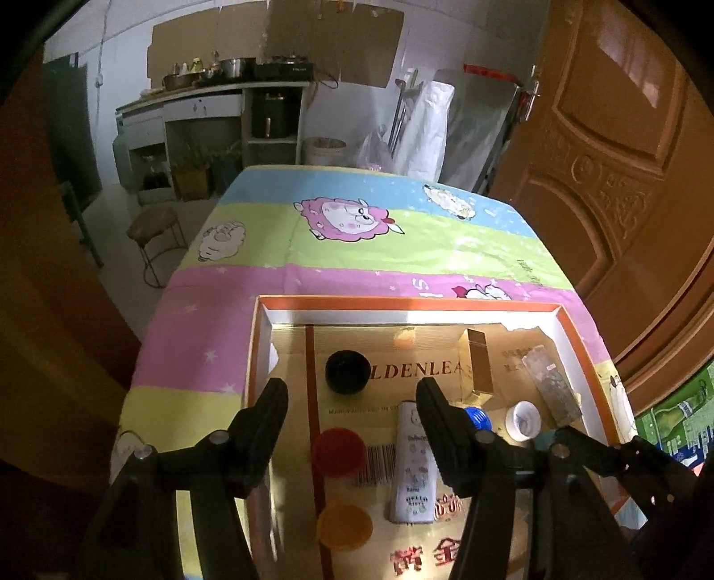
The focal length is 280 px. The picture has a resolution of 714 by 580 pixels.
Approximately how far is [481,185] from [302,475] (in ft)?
4.269

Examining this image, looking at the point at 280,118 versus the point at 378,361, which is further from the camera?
the point at 280,118

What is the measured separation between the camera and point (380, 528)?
12.3 cm

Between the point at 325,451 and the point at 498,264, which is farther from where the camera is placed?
the point at 498,264

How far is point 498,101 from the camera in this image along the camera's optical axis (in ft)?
2.793

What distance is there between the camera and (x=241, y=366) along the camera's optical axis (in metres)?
0.181

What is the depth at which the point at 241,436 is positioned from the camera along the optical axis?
77 mm

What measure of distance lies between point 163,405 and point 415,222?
13.43 inches

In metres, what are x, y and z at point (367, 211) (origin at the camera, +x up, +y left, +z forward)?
(0.131, -0.018, 0.342)

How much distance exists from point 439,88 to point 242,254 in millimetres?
1269

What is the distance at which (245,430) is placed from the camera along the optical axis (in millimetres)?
80

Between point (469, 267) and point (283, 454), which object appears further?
point (469, 267)

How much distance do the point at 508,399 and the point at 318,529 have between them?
0.169m

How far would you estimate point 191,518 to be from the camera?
0.106 m

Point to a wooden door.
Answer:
[625, 179]

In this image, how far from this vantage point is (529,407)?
0.562ft

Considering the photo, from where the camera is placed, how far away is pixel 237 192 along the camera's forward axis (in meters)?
0.341

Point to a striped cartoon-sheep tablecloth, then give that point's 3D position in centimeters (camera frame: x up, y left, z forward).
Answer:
(357, 250), at (6.5, -0.4, 28.5)

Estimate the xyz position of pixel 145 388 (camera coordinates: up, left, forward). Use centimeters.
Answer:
(-5.5, 15.1, 15.0)

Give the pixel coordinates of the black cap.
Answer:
(347,371)
